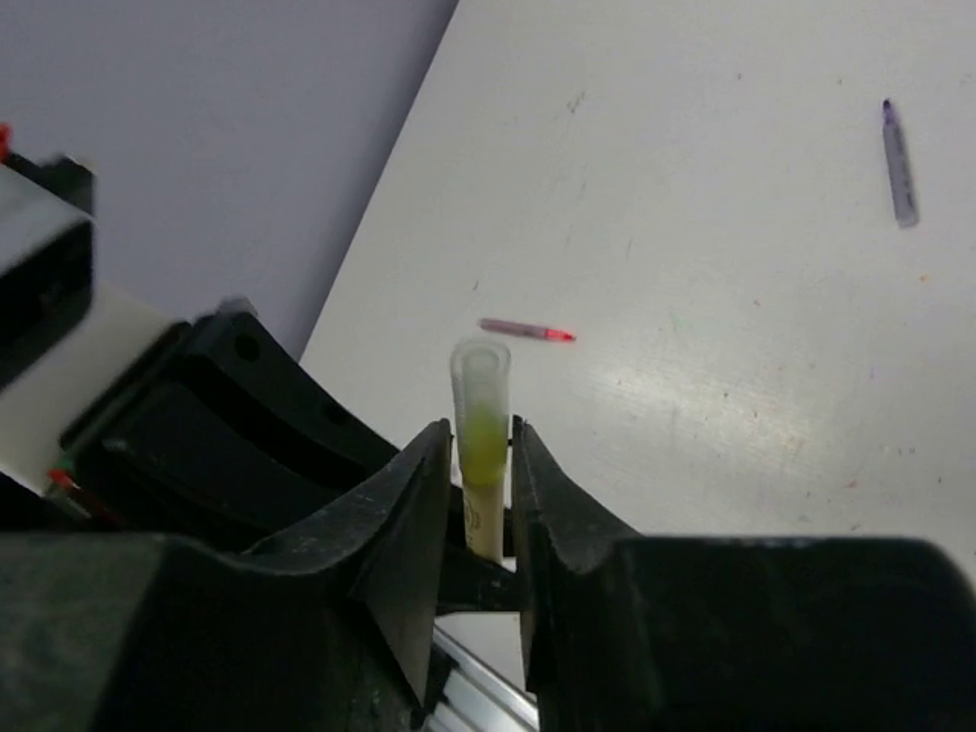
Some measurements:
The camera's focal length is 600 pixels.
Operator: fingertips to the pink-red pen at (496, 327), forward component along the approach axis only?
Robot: 32.6 cm more.
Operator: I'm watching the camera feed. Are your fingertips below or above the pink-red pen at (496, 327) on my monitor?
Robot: The fingertips appear below the pink-red pen at (496, 327) in the frame.
